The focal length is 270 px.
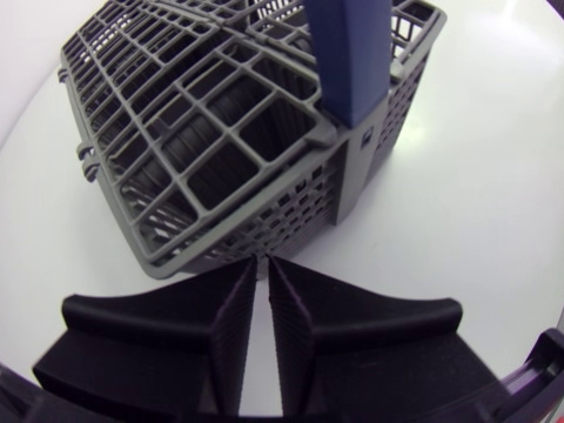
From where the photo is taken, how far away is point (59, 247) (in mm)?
215

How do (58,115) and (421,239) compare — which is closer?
(421,239)

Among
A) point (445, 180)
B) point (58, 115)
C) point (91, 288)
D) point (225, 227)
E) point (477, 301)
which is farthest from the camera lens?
point (58, 115)

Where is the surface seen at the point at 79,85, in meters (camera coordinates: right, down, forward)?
(-0.107, -0.066, 0.099)

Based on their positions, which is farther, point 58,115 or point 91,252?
point 58,115

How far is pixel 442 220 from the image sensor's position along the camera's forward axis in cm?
16.6

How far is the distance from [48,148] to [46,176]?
0.176ft

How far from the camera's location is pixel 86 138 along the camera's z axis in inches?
3.47

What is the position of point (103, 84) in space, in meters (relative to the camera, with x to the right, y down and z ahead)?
(-0.084, -0.060, 0.095)

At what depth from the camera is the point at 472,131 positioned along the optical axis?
179 mm

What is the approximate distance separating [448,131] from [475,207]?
67mm

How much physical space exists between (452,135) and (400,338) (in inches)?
7.98

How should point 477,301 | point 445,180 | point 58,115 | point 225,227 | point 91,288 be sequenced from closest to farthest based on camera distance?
point 225,227, point 477,301, point 445,180, point 91,288, point 58,115

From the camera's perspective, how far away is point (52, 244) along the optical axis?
8.60 inches

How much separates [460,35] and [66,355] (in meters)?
0.385

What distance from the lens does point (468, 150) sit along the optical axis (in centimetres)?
17.6

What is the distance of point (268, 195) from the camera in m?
0.077

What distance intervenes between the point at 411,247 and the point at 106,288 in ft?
0.813

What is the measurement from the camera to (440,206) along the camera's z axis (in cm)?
16.9

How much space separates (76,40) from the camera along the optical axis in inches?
4.43

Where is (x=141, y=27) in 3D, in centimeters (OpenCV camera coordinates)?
(-7.4, -9.8, 10.2)

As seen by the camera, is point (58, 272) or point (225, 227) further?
point (58, 272)

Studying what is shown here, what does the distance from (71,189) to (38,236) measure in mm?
85
